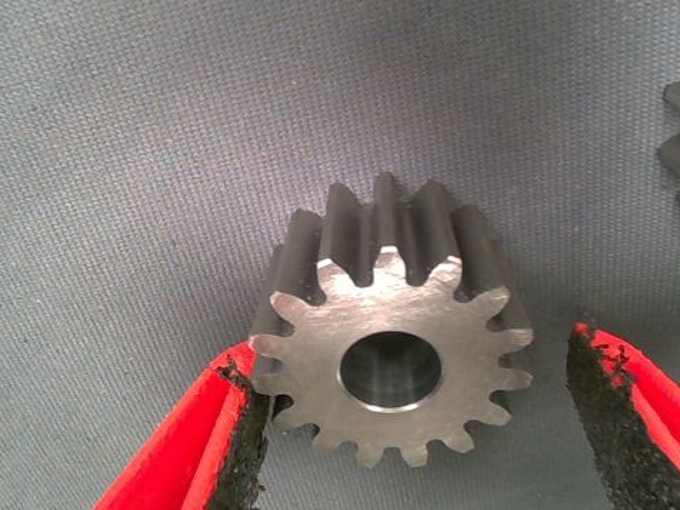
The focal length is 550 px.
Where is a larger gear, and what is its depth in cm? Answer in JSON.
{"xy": [390, 323], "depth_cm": 7.3}
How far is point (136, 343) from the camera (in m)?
0.11
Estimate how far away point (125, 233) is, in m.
0.10
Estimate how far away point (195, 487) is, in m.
0.06
